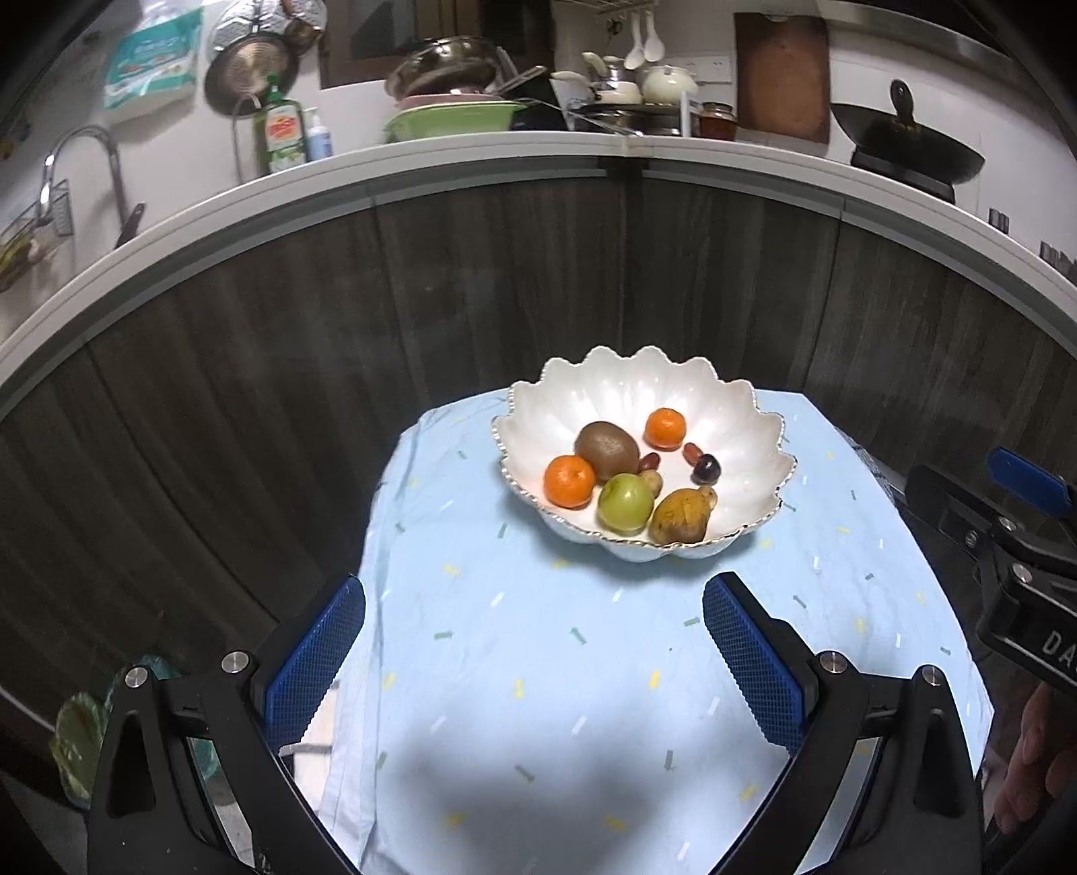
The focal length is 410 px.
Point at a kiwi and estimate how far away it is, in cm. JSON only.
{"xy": [611, 451], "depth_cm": 37.0}
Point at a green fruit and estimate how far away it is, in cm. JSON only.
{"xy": [626, 503], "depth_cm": 32.8}
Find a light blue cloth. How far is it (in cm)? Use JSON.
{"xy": [540, 709], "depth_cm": 24.6}
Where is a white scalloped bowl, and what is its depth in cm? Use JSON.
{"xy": [607, 387], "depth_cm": 46.9}
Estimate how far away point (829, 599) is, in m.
0.278
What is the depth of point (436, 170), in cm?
41.9
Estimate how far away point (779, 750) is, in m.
0.195
